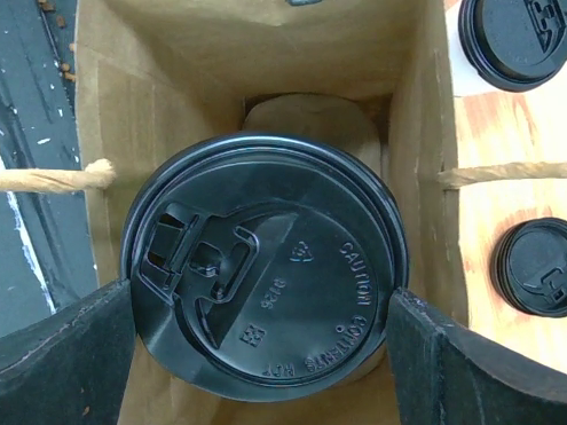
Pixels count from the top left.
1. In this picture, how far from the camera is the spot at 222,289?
14.2 cm
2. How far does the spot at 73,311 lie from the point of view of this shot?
11.3 cm
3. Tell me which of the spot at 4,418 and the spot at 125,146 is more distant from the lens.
The spot at 125,146
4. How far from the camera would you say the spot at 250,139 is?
14.0 cm
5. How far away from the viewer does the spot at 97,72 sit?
15.3 cm
